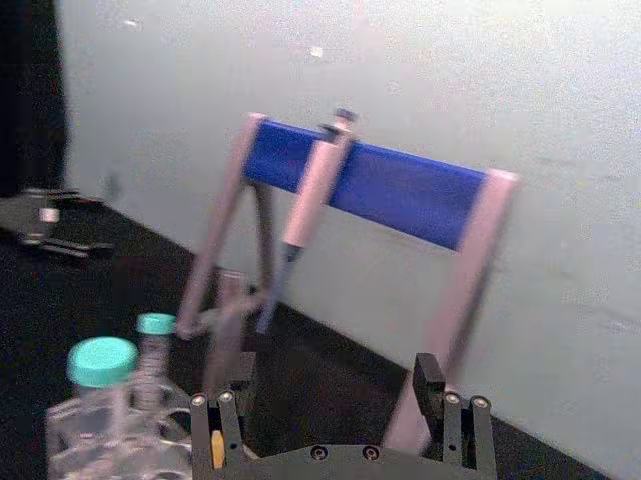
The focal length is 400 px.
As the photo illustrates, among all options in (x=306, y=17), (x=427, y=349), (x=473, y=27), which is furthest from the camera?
(x=306, y=17)

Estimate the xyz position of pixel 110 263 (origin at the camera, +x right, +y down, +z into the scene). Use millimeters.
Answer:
(-326, 37, 618)

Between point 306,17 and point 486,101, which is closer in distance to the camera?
point 486,101

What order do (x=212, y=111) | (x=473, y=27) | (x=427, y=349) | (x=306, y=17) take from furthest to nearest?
(x=212, y=111) > (x=306, y=17) > (x=473, y=27) > (x=427, y=349)

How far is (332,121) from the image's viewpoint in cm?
51.7

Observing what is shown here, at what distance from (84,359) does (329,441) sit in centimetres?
23.6

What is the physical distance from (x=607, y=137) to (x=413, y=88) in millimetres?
198

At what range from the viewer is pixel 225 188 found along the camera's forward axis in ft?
1.494

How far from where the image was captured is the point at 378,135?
19.08 inches

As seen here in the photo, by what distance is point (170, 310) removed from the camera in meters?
0.530

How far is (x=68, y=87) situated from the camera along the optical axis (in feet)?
2.878

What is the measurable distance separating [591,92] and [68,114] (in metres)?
0.999

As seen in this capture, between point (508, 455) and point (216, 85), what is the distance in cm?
62.6

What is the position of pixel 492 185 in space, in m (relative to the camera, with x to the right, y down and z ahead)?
(0.137, -0.043, 0.309)

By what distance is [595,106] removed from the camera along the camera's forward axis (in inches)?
14.14

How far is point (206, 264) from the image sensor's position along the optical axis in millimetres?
463

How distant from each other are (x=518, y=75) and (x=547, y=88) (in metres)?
0.031

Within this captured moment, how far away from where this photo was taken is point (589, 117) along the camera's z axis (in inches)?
14.28

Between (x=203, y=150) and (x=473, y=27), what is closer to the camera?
(x=473, y=27)

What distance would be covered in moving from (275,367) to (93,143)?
699mm

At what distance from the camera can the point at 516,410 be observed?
0.440 m

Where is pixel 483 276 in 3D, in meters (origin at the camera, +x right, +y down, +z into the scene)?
(0.140, 0.031, 0.333)

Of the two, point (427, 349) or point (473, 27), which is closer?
point (427, 349)
